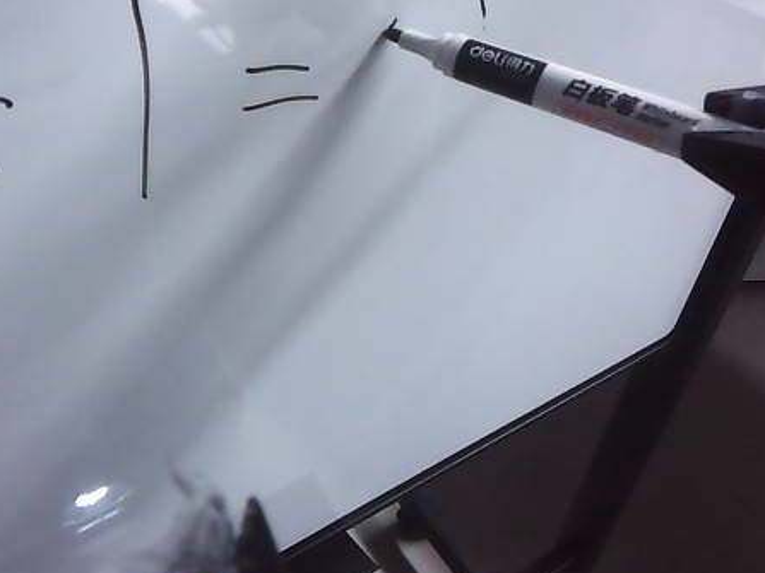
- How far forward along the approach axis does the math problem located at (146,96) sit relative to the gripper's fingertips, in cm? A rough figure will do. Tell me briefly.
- 16cm.
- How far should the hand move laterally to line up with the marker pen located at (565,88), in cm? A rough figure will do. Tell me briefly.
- Maybe 9cm to the right.
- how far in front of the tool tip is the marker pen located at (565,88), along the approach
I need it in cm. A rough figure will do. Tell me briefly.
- About 16cm.
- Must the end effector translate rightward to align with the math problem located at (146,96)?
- no
